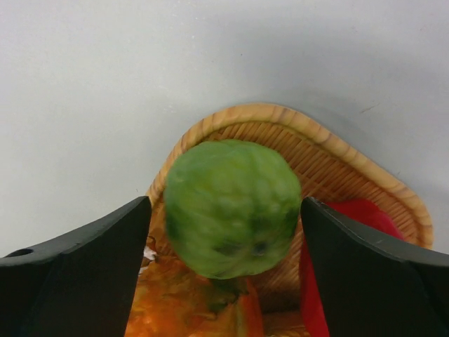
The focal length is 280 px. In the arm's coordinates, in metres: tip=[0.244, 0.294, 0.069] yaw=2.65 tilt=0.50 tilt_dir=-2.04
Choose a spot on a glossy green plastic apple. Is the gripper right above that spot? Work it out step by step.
Glossy green plastic apple: pixel (231, 200)
Where the gripper would land: (222, 196)
Gap right in the picture ≈ 0.006 m
Gap up in the picture ≈ 0.011 m
Picture right, in the arm's axes = (cos(yaw), sin(yaw)) = (cos(2.65), sin(2.65)) = (-0.882, 0.472)
Picture up, in the arm's axes = (-sin(yaw), cos(yaw)) = (-0.472, -0.882)
Move = gap right · picture right + gap up · picture up = 0.006 · (-0.882, 0.472) + 0.011 · (-0.472, -0.882) = (-0.010, -0.007) m
New position = tip + move = (0.244, 0.294) + (-0.010, -0.007) = (0.234, 0.287) m
Length of the move = √((-0.010)² + (-0.007)²) = 0.012 m
Lined up (within 0.02 m)? 0.012 < 0.02, so yes
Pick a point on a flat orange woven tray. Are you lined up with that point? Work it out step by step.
Flat orange woven tray: pixel (337, 150)
Where the gripper would land: (222, 196)
Gap right in the picture ≈ 0.069 m
Gap up in the picture ≈ 0.018 m
Picture right, in the arm's axes = (cos(yaw), sin(yaw)) = (cos(2.65), sin(2.65)) = (-0.882, 0.472)
Picture up, in the arm's axes = (-sin(yaw), cos(yaw)) = (-0.472, -0.882)
Move = gap right · picture right + gap up · picture up = 0.069 · (-0.882, 0.472) + 0.018 · (-0.472, -0.882) = (-0.069, 0.017) m
New position = tip + move = (0.244, 0.294) + (-0.069, 0.017) = (0.175, 0.311) m
Length of the move = √((-0.069)² + 0.017²) = 0.071 m
Lined up (within 0.02 m)? 0.071 ≥ 0.02, so no
